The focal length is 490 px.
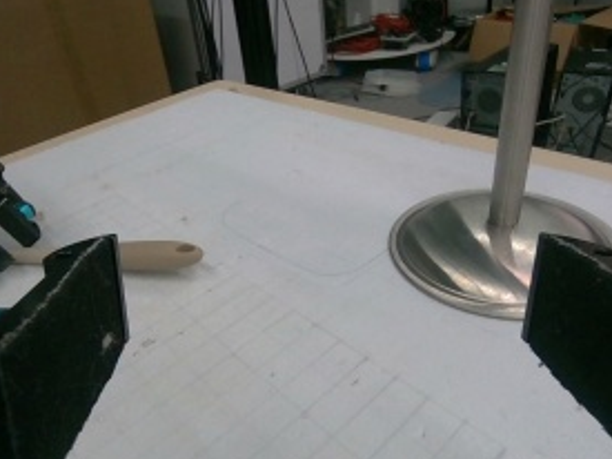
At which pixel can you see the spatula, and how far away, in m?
[145, 255], 0.333 m

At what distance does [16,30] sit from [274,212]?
1644 mm

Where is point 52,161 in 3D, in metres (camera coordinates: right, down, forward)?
(-0.302, -0.081, 0.557)

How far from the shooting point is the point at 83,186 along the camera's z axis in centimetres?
48.8

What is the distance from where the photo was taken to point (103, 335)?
3.40 inches

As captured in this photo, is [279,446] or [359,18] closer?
[279,446]

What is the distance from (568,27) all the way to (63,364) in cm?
251.2

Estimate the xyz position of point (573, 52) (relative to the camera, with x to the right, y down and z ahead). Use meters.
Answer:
(0.904, -0.601, 1.713)

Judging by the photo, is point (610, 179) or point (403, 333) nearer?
point (403, 333)

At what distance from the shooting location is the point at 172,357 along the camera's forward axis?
274 millimetres

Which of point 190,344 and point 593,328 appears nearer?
point 593,328

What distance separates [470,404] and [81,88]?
189.6cm

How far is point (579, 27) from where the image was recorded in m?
2.182

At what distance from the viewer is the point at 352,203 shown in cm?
40.5

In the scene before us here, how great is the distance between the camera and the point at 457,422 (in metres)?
0.226

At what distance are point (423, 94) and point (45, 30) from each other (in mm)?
1792

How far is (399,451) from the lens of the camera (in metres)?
0.216

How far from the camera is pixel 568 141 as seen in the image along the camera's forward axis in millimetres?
1638
